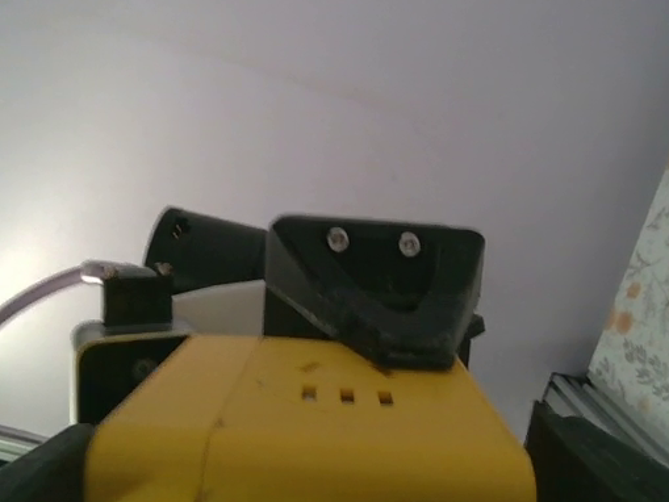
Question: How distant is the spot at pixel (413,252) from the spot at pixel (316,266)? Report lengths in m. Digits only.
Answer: 0.034

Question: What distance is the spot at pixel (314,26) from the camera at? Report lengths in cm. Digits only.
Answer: 67.5

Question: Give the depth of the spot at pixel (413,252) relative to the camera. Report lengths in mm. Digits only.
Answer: 165

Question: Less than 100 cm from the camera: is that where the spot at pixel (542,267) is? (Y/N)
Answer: Y

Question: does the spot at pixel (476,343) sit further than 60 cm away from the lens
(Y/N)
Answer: Y

